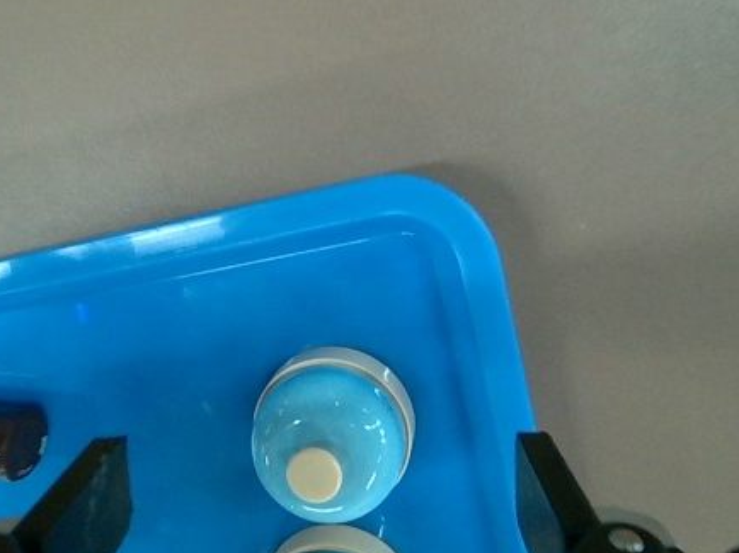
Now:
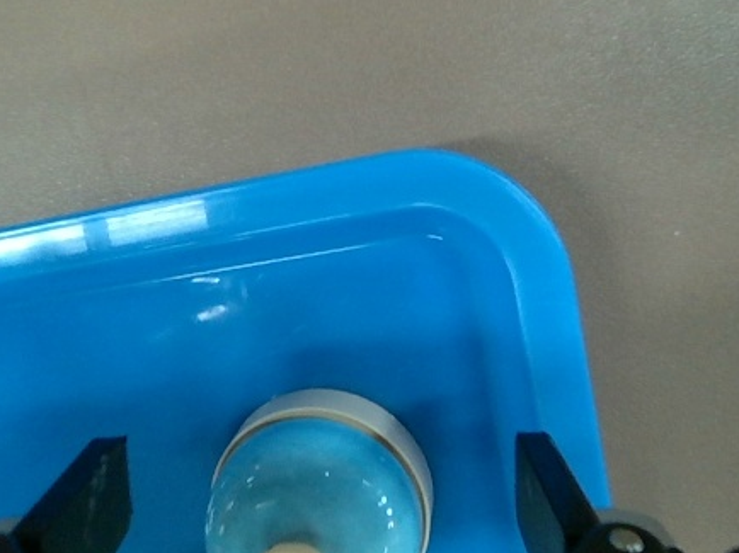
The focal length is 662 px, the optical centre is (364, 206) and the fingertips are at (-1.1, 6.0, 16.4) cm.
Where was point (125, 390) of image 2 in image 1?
[182, 353]
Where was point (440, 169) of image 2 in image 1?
[406, 188]
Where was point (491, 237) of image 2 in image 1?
[444, 235]
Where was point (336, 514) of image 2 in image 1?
[343, 429]
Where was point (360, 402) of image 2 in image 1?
[357, 354]
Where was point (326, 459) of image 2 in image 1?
[335, 394]
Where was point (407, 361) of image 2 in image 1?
[391, 323]
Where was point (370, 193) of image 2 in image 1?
[357, 206]
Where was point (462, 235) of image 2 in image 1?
[425, 233]
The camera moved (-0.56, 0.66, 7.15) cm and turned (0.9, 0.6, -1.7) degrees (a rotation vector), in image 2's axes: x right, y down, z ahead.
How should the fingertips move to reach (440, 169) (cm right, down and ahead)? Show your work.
In image 1: (406, 188)
Lens distortion: small
Corrected for the turn = (406, 188) rotated by (-0.9, -0.6, 1.7) degrees = (399, 200)
Parallax in x = 399 - 440 = -41 px
Pixels from centre = 399 - 364 = 35 px
Depth = (focal length * move right - pixels from centre * move ahead) / parallax = (662 * (-0.56) - 35 * 7.15) / (-41) = (-370.72 - 250.25) / (-41) = -620.97 / (-41) = 15.1 cm
Right of the camera = (x - centre x) * depth / focal length = (440 - 364) * 15.1 / 662 = 1.7 cm
Down from the camera = (y - centre y) * depth / focal length = (169 - 206) * 15.1 / 662 = -0.8 cm
Offset = (right, down, depth) - fingertips = (1.7, -0.8, 15.1) - (-1.1, 6.0, 16.4) = (2.8, -6.8, -1.3) cm
Between the fingers? no
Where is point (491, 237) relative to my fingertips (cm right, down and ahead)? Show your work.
In image 1: (444, 235)
Lens distortion: small
Corrected for the turn = (444, 235) rotated by (-0.9, -0.6, 1.7) degrees = (436, 248)
Parallax in x = 436 - 491 = -55 px
Pixels from centre = 436 - 364 = 72 px
Depth = (focal length * move right - pixels from centre * move ahead) / parallax = (662 * (-0.56) - 72 * 7.15) / (-55) = (-370.72 - 514.8) / (-55) = -885.52 / (-55) = 16.1 cm
Right of the camera = (x - centre x) * depth / focal length = (491 - 364) * 16.1 / 662 = 3.1 cm
Down from the camera = (y - centre y) * depth / focal length = (237 - 206) * 16.1 / 662 = 0.8 cm
Offset = (right, down, depth) - fingertips = (3.1, 0.8, 16.1) - (-1.1, 6.0, 16.4) = (4.2, -5.2, -0.3) cm
Between the fingers? no
